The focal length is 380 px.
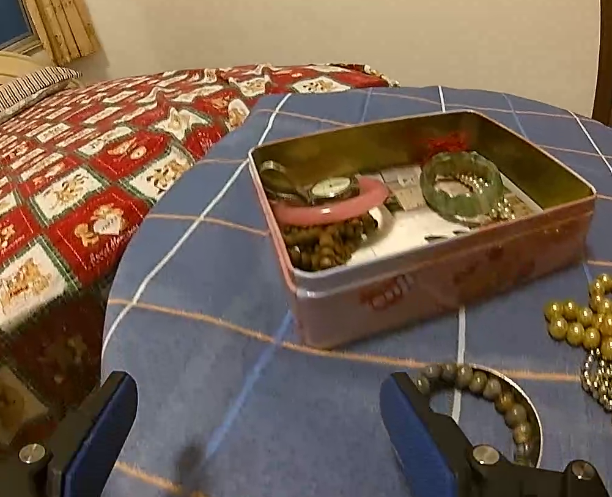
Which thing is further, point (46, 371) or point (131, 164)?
point (131, 164)

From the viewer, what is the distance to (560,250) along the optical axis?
190mm

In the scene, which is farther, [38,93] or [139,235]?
[38,93]

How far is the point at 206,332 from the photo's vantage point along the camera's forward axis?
0.608ft

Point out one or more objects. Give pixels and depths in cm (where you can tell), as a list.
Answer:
- green jade bangle (461, 187)
- blue checked tablecloth (284, 434): 13.8 cm
- pink bangle (332, 209)
- red tassel (446, 141)

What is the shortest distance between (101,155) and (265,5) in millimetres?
1569

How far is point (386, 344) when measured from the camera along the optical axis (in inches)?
7.07

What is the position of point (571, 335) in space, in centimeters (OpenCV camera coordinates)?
(14.2, 4.2, 15.8)

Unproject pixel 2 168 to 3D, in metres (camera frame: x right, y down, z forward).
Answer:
(-0.612, -0.181, 0.574)

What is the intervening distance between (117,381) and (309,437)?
7.9 centimetres

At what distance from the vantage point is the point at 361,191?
25.4 cm

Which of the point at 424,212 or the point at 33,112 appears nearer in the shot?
the point at 424,212

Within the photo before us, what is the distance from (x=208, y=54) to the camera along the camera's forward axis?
1961 mm

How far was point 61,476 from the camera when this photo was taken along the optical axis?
5.5cm

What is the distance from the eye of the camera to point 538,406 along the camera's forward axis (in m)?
0.139

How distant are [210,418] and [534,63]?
1469 mm

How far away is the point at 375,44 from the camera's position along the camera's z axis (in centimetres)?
140.5

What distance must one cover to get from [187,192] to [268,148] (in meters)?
0.086
